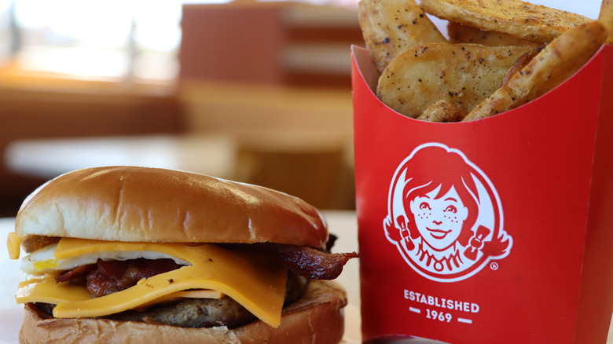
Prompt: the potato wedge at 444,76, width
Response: 2.5 cm

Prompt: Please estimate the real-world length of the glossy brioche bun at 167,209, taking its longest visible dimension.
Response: 10.1 cm

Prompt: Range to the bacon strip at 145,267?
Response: 33.1 cm

